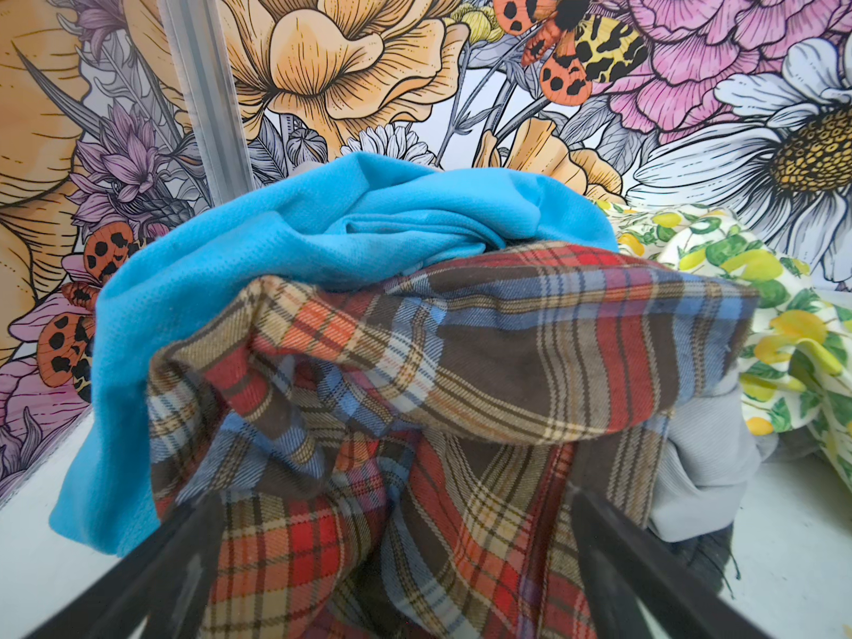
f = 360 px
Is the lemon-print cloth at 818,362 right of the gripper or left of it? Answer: right
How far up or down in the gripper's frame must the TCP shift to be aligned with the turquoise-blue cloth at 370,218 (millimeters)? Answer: 52 mm up
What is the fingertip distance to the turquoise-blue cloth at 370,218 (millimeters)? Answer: 101 mm
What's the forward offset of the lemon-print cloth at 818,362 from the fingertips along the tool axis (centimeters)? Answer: 8.2 cm
